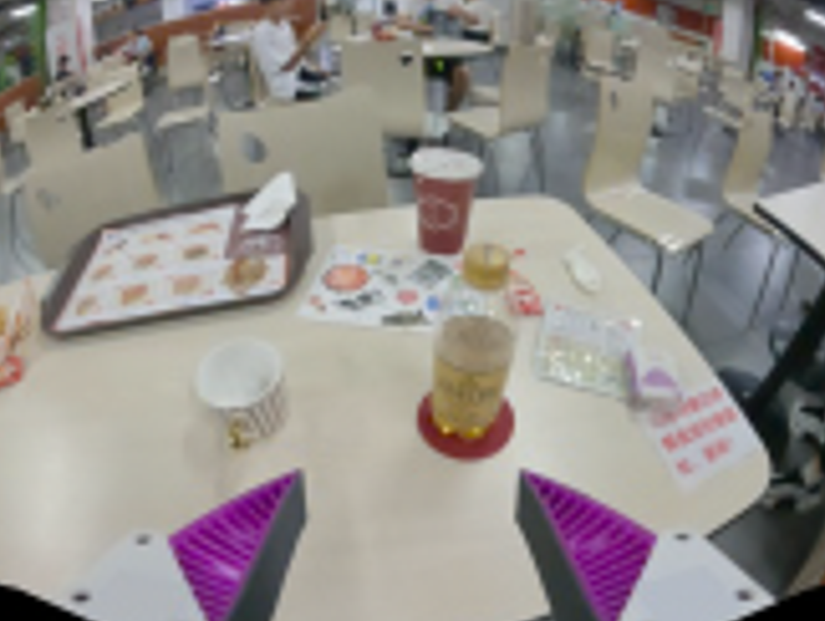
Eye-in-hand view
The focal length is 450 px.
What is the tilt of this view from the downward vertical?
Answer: 49 degrees.
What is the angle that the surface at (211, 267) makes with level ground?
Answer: 2 degrees.
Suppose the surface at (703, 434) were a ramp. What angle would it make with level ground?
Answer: 1 degree.
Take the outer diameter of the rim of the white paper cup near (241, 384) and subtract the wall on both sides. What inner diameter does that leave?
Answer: 73 mm.
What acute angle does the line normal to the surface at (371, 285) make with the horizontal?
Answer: 89 degrees.
